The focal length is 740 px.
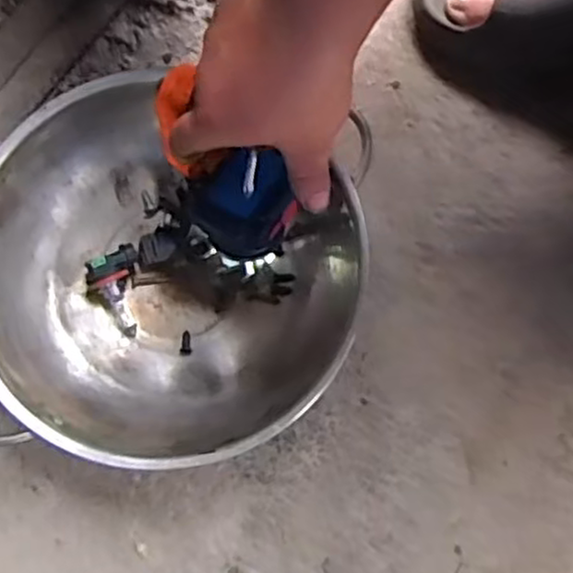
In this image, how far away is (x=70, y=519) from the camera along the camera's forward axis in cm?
51.9

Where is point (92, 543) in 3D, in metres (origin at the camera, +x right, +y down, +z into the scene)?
(-0.133, 0.176, 0.514)

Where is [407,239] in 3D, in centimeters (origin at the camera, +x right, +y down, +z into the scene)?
(9.0, -3.5, 54.9)

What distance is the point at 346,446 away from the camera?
52.1 cm

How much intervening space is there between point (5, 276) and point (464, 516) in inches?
13.88

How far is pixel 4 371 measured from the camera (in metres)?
0.478

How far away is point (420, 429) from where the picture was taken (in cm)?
52.1

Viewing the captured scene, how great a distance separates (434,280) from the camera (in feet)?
1.781

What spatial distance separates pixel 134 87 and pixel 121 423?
9.12 inches

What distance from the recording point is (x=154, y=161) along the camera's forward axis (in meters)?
0.558

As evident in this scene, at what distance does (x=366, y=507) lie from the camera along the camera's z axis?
511 millimetres

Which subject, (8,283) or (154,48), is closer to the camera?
(8,283)

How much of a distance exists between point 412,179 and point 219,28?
0.223 meters

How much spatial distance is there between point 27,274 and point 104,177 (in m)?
0.091

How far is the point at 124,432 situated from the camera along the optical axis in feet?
1.622

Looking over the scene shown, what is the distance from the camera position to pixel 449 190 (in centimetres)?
55.8

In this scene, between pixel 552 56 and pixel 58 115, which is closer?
pixel 58 115

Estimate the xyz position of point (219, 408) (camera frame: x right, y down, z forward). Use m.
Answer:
(-0.047, 0.084, 0.516)

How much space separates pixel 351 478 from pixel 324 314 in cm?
11.5

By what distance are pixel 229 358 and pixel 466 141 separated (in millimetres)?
245
